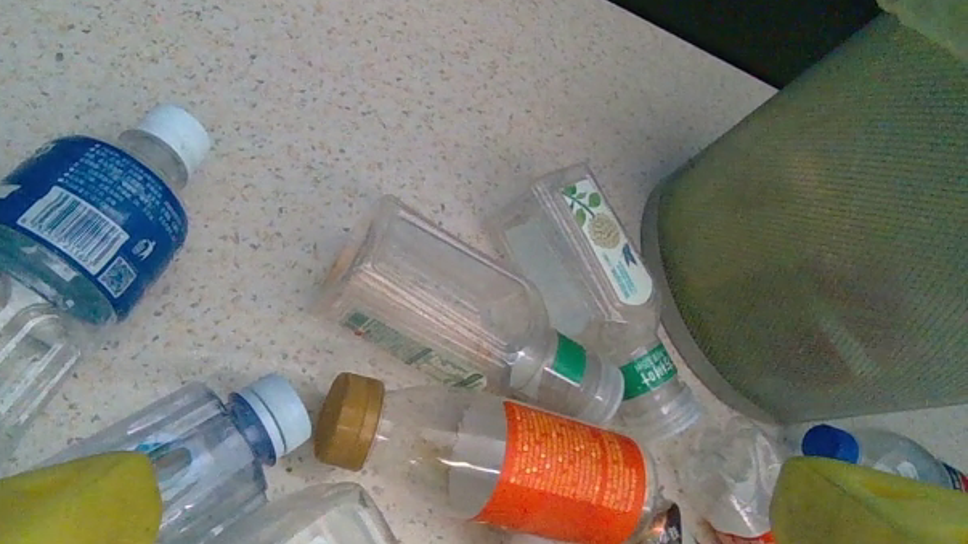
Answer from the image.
In this photo, the way the orange label at (x=541, y=469) must go, left or right, to reach the blue-labelled white-capped bottle at (x=85, y=219) is left.
In image terms, the vertical direction the blue-labelled white-capped bottle at (x=85, y=219) must move to reach the orange label at (x=541, y=469) is down.
